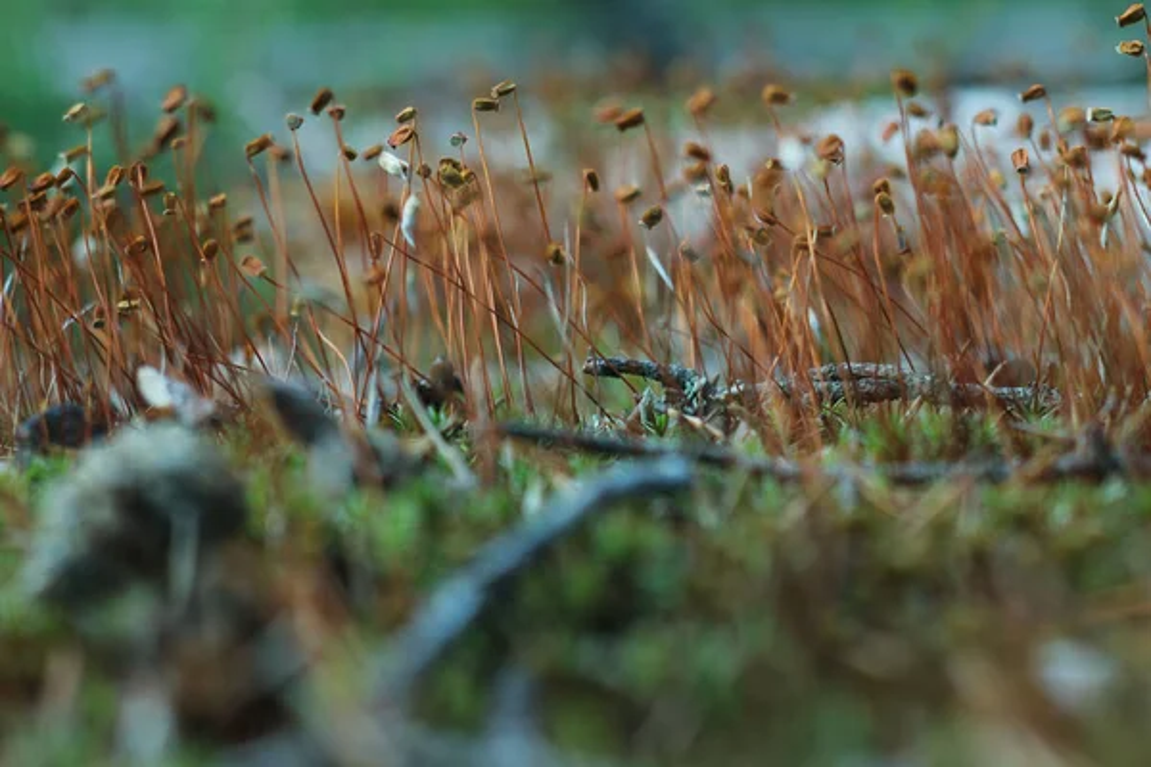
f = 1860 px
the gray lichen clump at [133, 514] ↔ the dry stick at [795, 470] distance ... 9 cm
